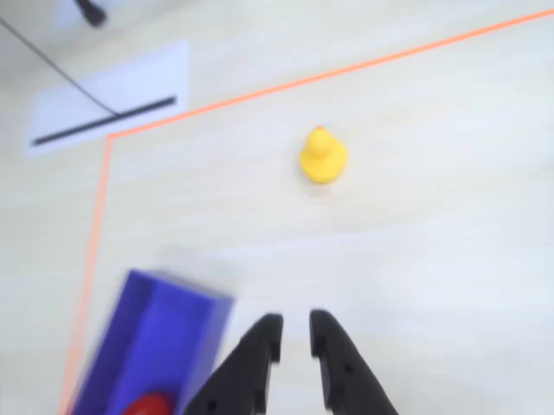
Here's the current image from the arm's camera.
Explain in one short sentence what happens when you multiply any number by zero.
The result is always zero.

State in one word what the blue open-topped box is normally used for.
Storage

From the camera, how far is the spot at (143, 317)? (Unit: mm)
349

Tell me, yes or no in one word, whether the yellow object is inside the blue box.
No

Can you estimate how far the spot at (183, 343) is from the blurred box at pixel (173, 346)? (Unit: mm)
13

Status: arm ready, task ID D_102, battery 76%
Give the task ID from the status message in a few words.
D_102

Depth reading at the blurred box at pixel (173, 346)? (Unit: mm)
327

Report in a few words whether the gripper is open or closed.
Open, with fingers apart

